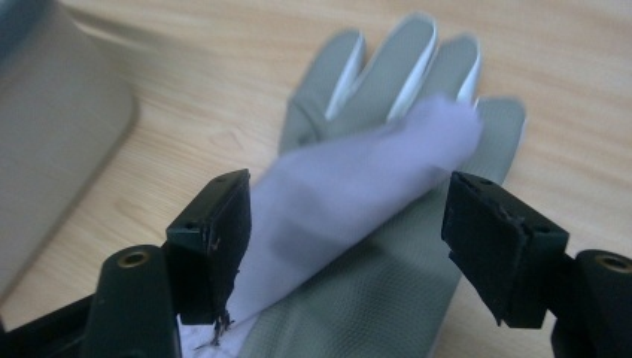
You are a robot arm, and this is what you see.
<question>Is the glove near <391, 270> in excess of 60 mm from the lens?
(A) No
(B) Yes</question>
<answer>(B)</answer>
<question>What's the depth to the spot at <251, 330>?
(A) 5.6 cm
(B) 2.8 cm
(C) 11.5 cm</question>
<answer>(C)</answer>
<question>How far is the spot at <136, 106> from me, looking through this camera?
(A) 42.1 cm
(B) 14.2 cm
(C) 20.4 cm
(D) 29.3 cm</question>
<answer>(C)</answer>
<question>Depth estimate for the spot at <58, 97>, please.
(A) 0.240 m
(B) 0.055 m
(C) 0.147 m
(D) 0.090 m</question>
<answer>(C)</answer>
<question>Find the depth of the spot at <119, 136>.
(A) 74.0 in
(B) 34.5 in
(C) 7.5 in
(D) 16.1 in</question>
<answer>(C)</answer>
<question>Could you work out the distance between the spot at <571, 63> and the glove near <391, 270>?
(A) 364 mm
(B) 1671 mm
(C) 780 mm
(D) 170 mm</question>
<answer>(D)</answer>
